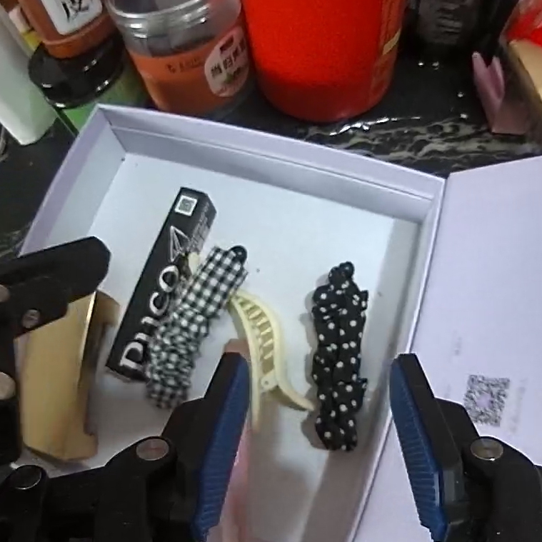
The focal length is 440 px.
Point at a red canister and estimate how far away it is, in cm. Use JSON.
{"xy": [323, 4], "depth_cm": 20.3}
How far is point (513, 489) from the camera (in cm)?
6.3
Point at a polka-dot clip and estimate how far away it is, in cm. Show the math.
Pixel: (340, 360)
Edge pixels: (337, 450), (340, 263)
Size in pixels = sqrt((340 - 337)^2 + (450 - 263)^2) = 187 px
True size: about 10.1 cm
Depth = focal length * true size / size in pixels = 440 * 10.1 / 187 = 23.8 cm
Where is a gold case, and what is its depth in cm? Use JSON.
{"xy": [58, 390], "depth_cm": 20.1}
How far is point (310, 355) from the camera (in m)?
0.25
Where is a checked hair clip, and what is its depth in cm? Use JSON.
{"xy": [194, 325], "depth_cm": 22.0}
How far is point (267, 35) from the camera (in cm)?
23.8
